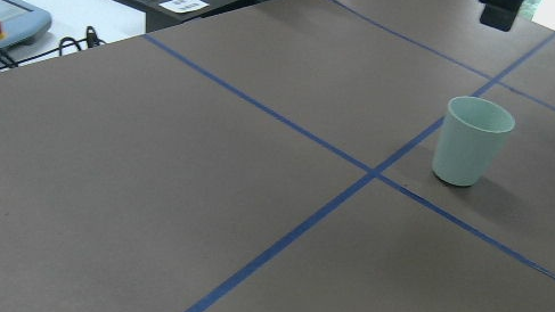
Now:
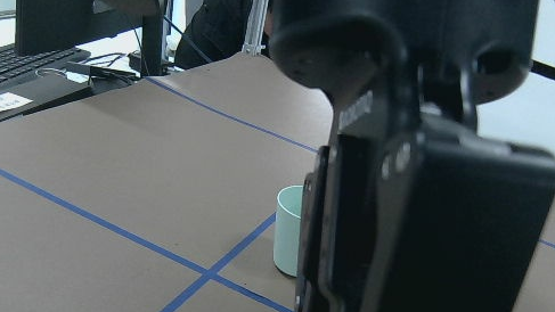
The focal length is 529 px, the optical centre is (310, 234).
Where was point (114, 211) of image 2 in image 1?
[289, 109]
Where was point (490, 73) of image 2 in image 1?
moved
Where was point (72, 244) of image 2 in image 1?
[257, 133]
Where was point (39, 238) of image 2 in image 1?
[230, 125]
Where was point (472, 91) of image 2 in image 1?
moved
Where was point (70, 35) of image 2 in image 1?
out of view
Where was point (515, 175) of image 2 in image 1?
moved
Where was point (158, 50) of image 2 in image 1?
out of view
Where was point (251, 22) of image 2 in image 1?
out of view
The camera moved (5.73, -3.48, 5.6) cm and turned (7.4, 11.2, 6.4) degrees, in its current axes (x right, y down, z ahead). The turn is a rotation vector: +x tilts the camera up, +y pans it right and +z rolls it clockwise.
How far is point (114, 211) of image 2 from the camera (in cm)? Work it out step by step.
Match in image 1: (289, 109)
Lens distortion: small
Without the rotation = (289, 109) rotated by (-7.4, -11.2, -6.4) degrees = (175, 186)
Shift in x = 175 - 114 = 61 px
Pixels from centre = 175 - 310 = -135 px
Depth = (focal length * move right - pixels from centre * move ahead) / shift = (529 * 5.73 - (-135) * 5.6) / 61 = (3031.17 - (-756)) / 61 = 3787.17 / 61 = 62.1 cm
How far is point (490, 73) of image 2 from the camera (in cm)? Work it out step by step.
Match in image 1: it moved, so can't triangulate
Depth by eye: about 14.7 cm
